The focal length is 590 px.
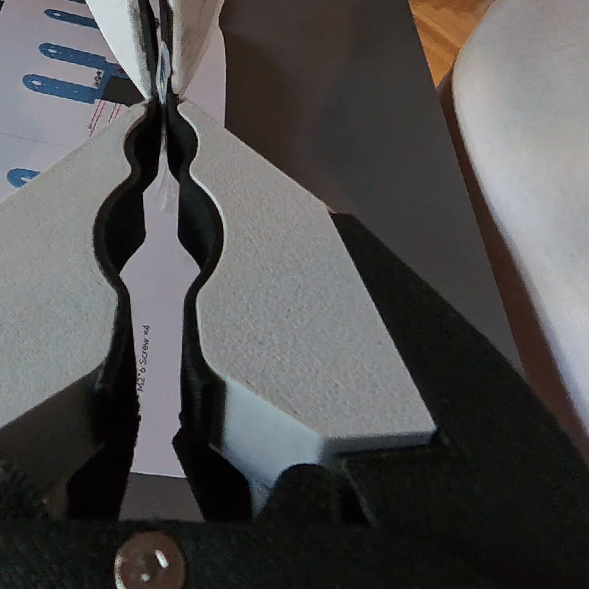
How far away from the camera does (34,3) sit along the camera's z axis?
8.79 inches

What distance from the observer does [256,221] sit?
9.5cm

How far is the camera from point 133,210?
0.102 m

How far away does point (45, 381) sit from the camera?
69mm
